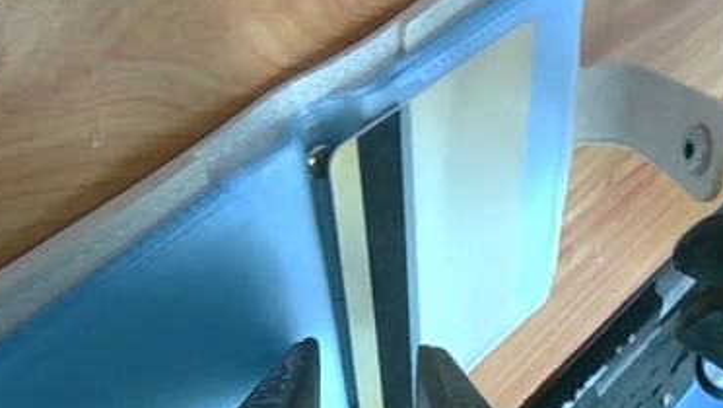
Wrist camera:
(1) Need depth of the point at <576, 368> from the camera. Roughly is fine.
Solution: The point at <576, 368> lies at roughly 13 in from the camera.
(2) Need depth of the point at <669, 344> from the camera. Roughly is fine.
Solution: The point at <669, 344> lies at roughly 15 in from the camera.
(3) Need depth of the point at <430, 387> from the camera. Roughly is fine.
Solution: The point at <430, 387> lies at roughly 5 in from the camera.
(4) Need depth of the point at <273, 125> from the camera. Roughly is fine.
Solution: The point at <273, 125> lies at roughly 5 in from the camera.
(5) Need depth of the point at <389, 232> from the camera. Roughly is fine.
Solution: The point at <389, 232> lies at roughly 6 in from the camera.
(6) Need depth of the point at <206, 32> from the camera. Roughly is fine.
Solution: The point at <206, 32> lies at roughly 5 in from the camera.
